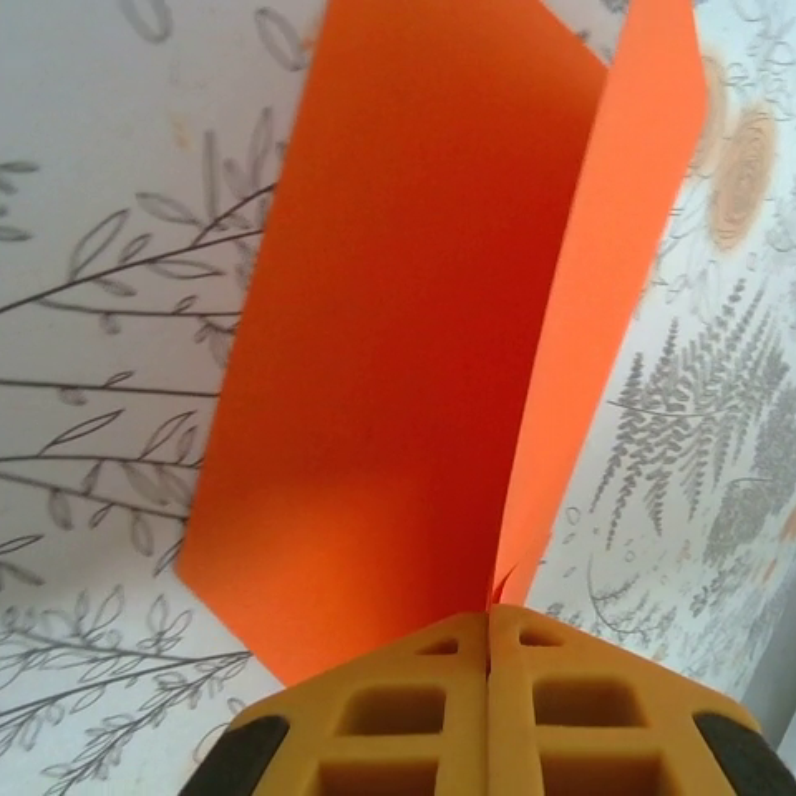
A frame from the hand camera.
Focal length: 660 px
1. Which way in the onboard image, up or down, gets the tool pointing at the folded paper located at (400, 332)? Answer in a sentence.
As shown by the wrist cam, the gripper reaches the folded paper located at (400, 332) in aim by moving up.
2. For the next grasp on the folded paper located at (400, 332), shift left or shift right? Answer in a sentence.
Relative to my fingers, the folded paper located at (400, 332) is on my left.
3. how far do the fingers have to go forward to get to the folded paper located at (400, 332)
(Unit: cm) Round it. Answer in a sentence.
Measured along the approach axis, the fingertips are short of the folded paper located at (400, 332) by 2 cm.
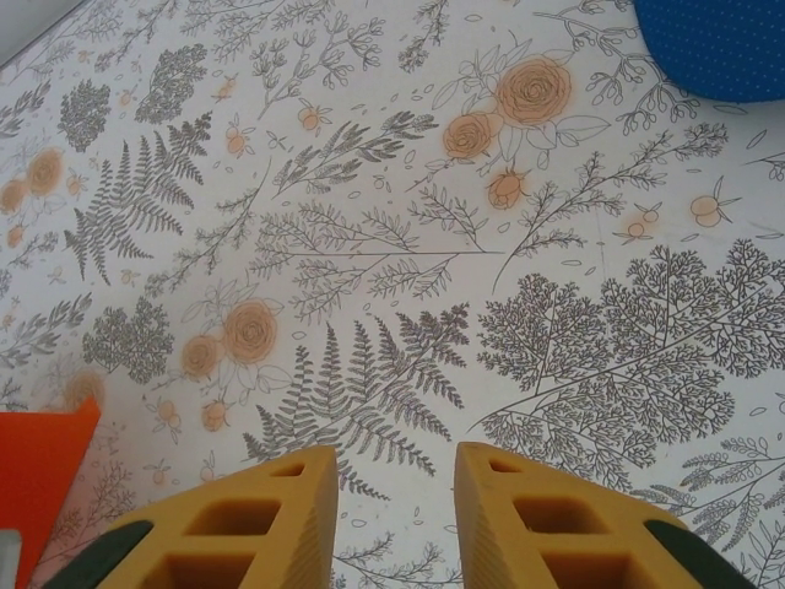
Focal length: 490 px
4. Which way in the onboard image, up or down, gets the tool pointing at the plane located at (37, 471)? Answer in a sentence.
As shown by the wrist cam, the gripper reaches the plane located at (37, 471) in aim by moving down.
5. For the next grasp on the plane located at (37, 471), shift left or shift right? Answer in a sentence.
Relative to my fingers, the plane located at (37, 471) is on my left.
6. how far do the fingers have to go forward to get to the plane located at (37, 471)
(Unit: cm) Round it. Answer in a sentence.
Measured along the approach axis, the fingertips are short of the plane located at (37, 471) by 16 cm.
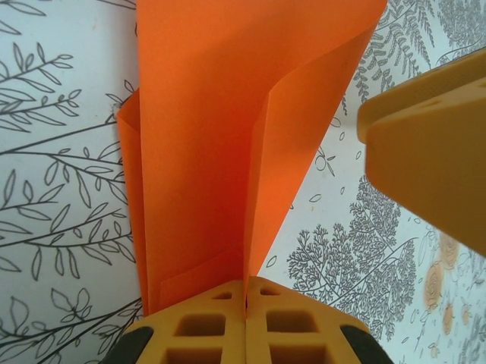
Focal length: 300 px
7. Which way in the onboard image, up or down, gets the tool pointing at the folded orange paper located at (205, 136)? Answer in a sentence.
As shown by the wrist cam, the gripper reaches the folded orange paper located at (205, 136) in aim by moving up.
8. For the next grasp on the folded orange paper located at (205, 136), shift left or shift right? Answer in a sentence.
Relative to my fingers, the folded orange paper located at (205, 136) is on my left.
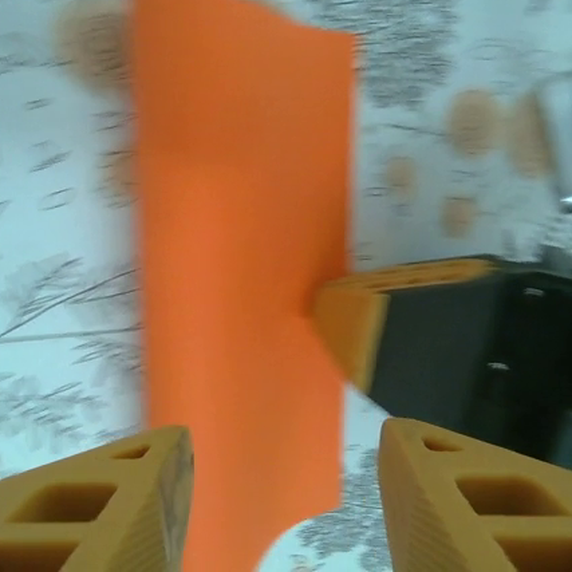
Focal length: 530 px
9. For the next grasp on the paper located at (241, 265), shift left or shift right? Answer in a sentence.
Relative to my fingers, the paper is on my left.
